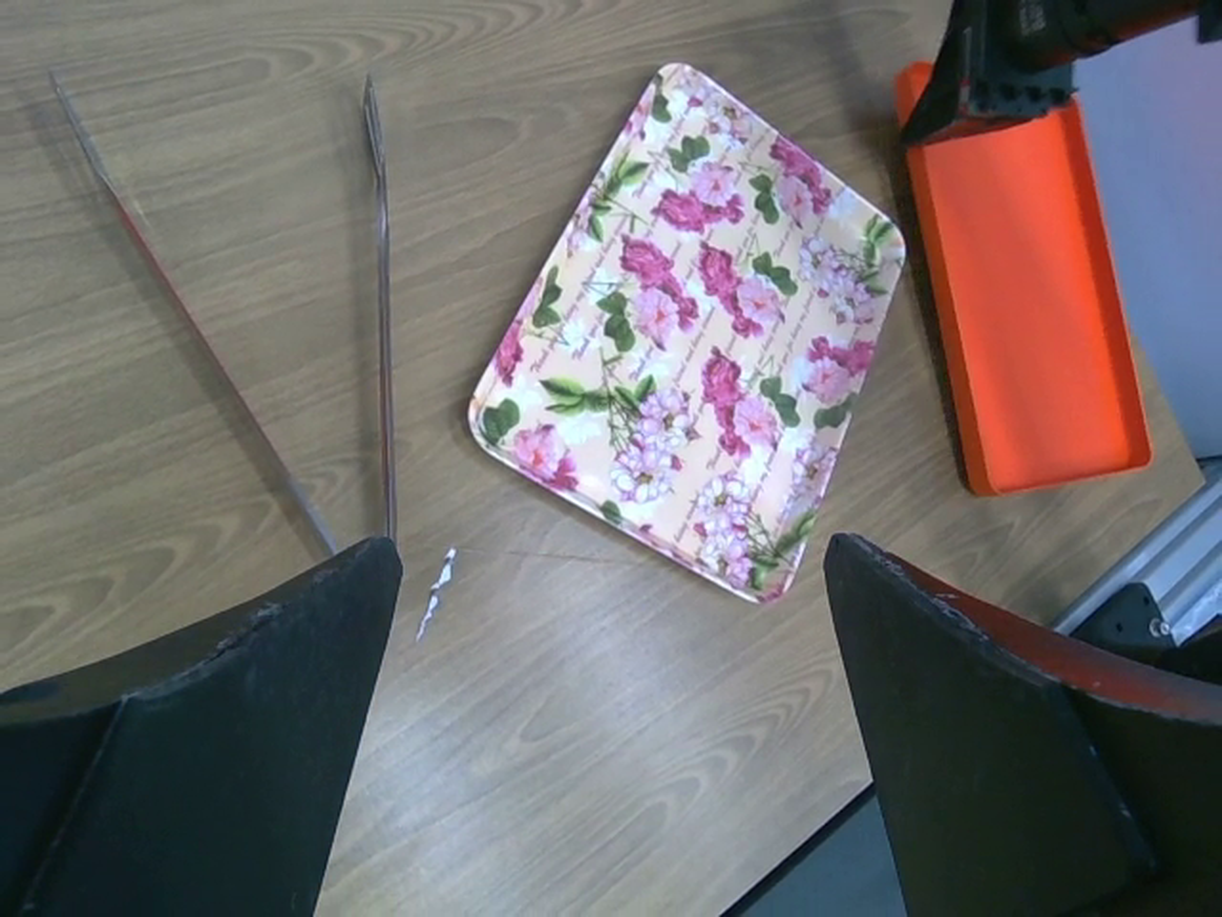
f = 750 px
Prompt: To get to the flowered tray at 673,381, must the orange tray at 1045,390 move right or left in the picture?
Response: Left.

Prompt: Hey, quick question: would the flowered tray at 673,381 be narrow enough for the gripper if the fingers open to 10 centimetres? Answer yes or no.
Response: No.

